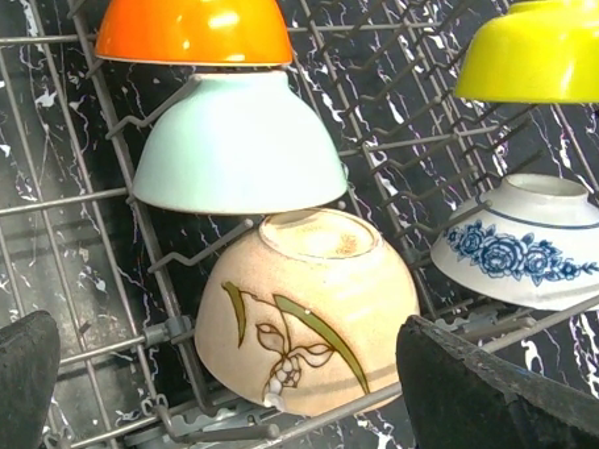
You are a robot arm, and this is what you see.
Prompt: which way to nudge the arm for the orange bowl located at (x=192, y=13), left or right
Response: Left

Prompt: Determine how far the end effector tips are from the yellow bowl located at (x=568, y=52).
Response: 256 millimeters

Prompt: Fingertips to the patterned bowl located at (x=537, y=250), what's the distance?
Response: 245 millimeters

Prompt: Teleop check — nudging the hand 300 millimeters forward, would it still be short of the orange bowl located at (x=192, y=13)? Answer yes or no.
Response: No

